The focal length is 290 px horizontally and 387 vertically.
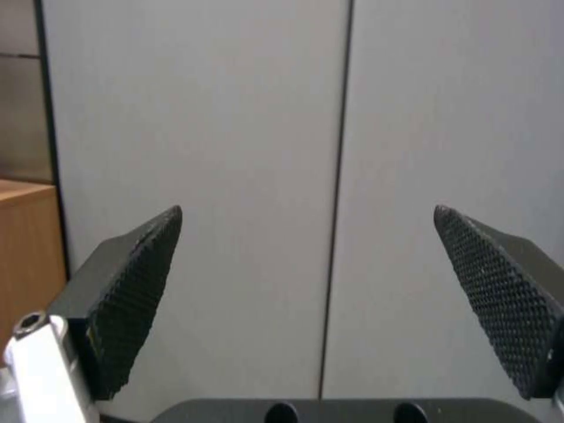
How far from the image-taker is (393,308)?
51.7 centimetres

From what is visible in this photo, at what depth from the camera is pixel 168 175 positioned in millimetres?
543

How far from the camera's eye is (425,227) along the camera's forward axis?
0.479 m

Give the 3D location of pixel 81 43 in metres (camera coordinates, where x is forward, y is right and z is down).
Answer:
(0.523, -0.372, -0.234)

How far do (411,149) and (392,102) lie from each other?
0.214 ft

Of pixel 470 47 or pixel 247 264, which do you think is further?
pixel 247 264

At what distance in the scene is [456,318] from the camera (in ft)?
1.640

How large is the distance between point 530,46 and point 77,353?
1.848 feet

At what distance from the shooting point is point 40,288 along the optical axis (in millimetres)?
575

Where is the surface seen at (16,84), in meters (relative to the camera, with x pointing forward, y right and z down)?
(0.566, -0.531, -0.190)

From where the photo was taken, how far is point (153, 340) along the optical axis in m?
0.620

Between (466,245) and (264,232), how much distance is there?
0.446 meters

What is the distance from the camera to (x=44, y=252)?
22.75 inches

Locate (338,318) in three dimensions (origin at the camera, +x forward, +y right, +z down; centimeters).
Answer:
(54.0, 10.6, 15.2)

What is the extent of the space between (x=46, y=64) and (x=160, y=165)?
26.8 cm

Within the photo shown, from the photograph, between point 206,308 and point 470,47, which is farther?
point 206,308

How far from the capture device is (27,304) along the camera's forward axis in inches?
21.64

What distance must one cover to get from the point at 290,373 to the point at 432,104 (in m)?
0.455

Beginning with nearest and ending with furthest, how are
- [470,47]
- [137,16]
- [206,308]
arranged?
[470,47], [137,16], [206,308]

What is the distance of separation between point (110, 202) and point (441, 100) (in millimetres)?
623

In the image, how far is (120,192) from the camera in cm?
56.9

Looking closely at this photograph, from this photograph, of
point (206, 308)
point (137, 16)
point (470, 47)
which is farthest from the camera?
point (206, 308)

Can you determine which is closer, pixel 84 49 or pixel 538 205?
pixel 538 205
